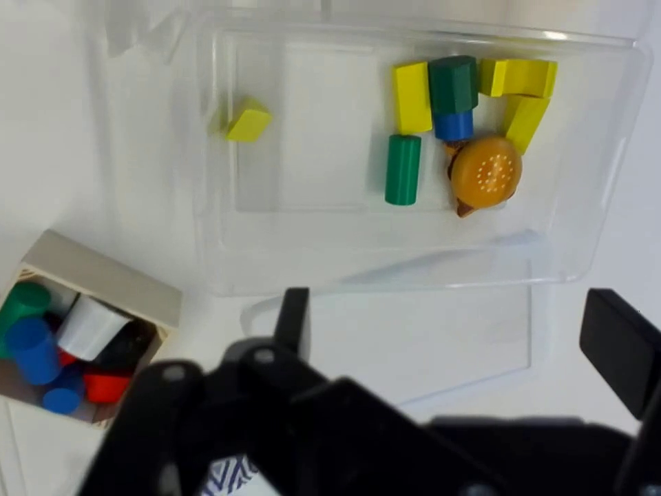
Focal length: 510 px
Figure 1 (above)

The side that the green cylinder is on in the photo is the left.
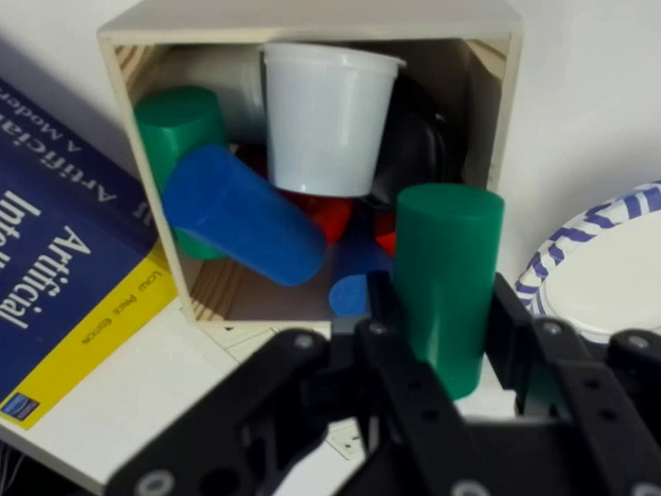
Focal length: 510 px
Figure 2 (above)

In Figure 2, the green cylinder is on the right.
